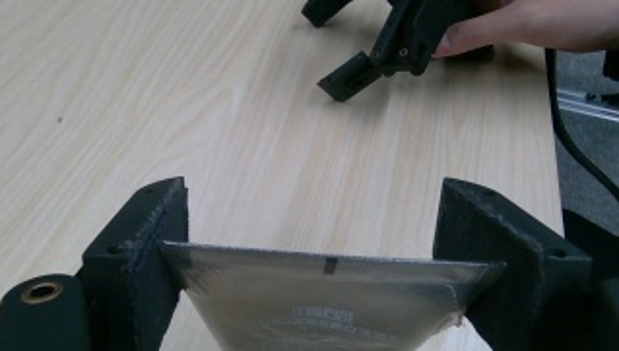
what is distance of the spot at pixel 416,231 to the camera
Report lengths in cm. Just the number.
25.8

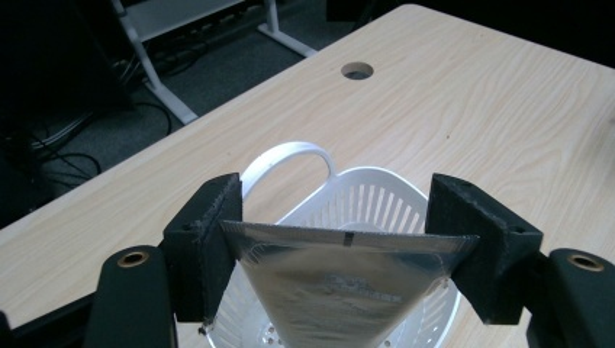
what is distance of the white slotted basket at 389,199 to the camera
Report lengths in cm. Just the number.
24.2

